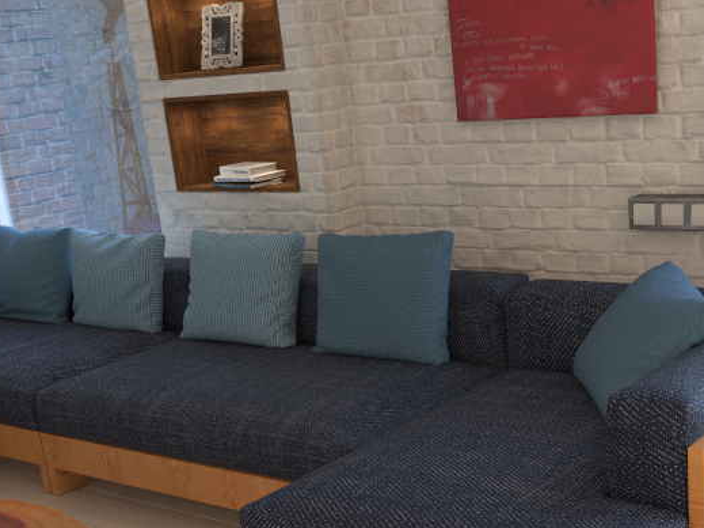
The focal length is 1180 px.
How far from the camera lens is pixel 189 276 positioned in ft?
15.3

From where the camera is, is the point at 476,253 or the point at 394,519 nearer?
the point at 394,519

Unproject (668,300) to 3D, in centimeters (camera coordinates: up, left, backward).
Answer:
(-10, -82, -307)

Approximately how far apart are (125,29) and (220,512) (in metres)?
2.44

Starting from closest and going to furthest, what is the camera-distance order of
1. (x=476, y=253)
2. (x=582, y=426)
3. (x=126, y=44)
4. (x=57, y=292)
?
(x=582, y=426)
(x=476, y=253)
(x=57, y=292)
(x=126, y=44)

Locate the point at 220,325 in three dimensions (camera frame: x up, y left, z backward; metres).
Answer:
(-0.22, 0.47, -4.27)

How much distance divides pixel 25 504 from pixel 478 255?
6.57ft

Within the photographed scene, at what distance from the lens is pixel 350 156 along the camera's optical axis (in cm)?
455

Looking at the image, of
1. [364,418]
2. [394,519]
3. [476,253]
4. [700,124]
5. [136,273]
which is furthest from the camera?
[136,273]

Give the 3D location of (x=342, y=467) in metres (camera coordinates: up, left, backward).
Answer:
(-0.51, 0.02, -2.95)

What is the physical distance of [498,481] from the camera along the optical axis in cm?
272

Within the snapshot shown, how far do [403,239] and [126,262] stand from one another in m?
1.34

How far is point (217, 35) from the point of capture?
476 centimetres

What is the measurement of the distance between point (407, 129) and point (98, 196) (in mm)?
1968

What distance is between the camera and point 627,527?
2.43 meters

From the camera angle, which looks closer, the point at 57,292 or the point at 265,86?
the point at 265,86

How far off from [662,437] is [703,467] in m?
0.11

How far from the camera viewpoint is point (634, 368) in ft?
9.77

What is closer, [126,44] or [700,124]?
[700,124]

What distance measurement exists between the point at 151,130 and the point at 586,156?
1922 mm

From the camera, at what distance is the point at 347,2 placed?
444 centimetres

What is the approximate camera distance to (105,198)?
18.8 feet

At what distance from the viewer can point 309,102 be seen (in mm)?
4422
